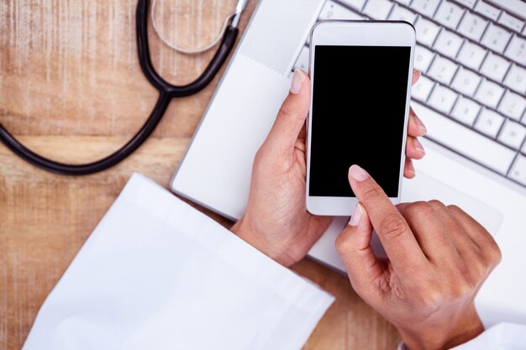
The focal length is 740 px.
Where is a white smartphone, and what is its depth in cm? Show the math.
Location: (356, 108)
Edge pixels: (341, 214), (370, 21)
Size in the image = √((370 - 341)² + (214 - 21)²) = 195 px
True size ≈ 13.9 cm
Distance from the camera = focal length × true size / size in the image = 740 × 13.9 / 195 = 52.7 cm
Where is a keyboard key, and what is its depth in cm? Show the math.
Location: (465, 140)
Edge pixels: (411, 104), (510, 165)
Size in the image = √((510 - 411)² + (165 - 104)²) = 116 px
True size ≈ 8.6 cm
Distance from the camera = focal length × true size / size in the image = 740 × 8.6 / 116 = 54.9 cm
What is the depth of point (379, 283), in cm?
51.8
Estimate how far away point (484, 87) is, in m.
0.536
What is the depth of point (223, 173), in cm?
55.4
